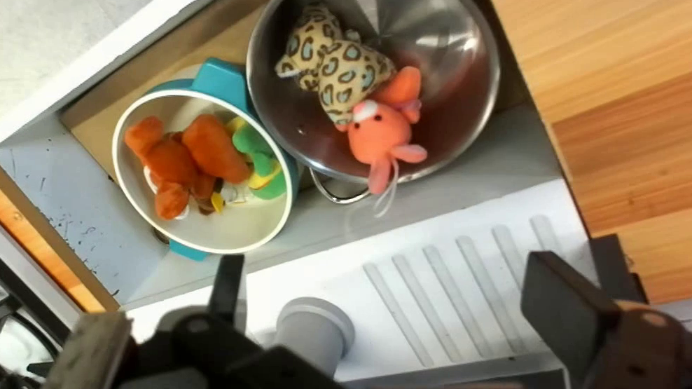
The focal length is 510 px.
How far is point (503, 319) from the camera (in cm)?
28.5
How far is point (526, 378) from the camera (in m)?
0.290
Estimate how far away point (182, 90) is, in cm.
29.8
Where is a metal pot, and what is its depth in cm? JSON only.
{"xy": [414, 16], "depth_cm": 29.7}
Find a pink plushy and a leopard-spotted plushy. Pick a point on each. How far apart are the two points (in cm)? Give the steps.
Pink plushy: at (379, 133), depth ≈ 29.7 cm
Leopard-spotted plushy: at (340, 69), depth ≈ 28.5 cm
Gap across the image ≈ 4.1 cm
Depth gap = 29.7 - 28.5 = 1.2 cm
Total distance = √(gap across the image² + depth gap²) = √(4.1² + 1.2²) = 4.3 cm
